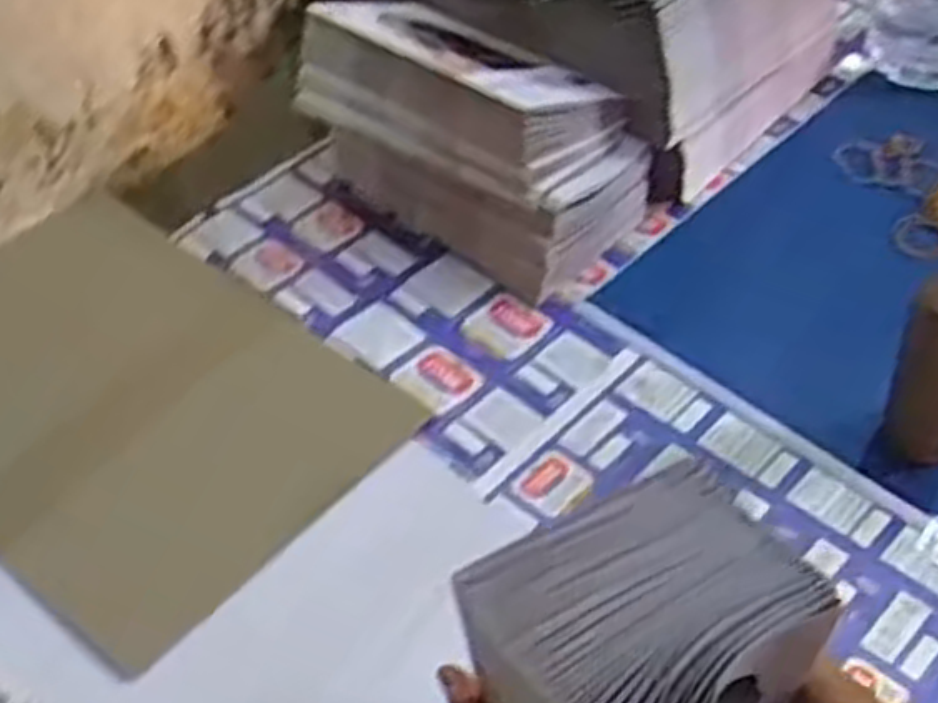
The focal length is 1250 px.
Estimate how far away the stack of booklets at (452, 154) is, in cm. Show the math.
Endpoints: (306, 10), (643, 218)
Real size ~ 24.1 cm
Size in the image = sqrt((643 - 306)**2 + (218 - 10)**2) = 396 px
Distance = focal length * real size / size in the image = 1250 * 24.1 / 396 = 76.1 cm
